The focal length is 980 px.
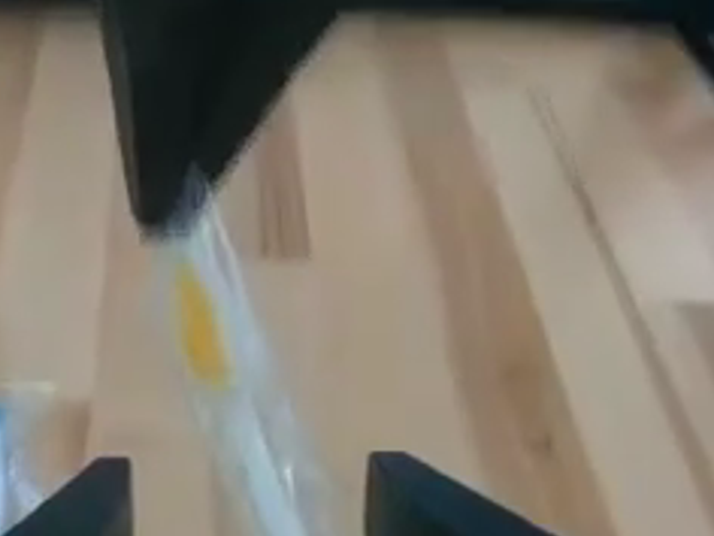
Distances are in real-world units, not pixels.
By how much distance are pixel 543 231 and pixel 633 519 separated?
0.485 feet

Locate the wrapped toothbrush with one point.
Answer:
[255,510]

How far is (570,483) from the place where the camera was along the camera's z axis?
1.164 ft

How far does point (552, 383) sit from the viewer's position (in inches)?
15.32

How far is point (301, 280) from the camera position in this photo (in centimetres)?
40.6

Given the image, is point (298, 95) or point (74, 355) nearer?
point (74, 355)

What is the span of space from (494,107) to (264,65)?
14.87 inches

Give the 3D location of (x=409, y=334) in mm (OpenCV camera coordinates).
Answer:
(19, 26, 395)

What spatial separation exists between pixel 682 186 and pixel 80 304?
292 millimetres

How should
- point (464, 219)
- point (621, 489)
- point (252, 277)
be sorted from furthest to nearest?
1. point (464, 219)
2. point (252, 277)
3. point (621, 489)

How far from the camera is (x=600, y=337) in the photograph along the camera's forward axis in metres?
0.413

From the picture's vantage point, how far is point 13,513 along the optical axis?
291mm

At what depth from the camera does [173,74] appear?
0.511ft

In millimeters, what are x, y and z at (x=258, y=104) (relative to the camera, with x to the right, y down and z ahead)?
(-17, -27, 165)

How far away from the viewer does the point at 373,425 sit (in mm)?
357

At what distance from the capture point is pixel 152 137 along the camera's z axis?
0.533 ft

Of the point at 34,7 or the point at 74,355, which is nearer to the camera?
the point at 74,355

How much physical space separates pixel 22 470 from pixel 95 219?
0.448ft
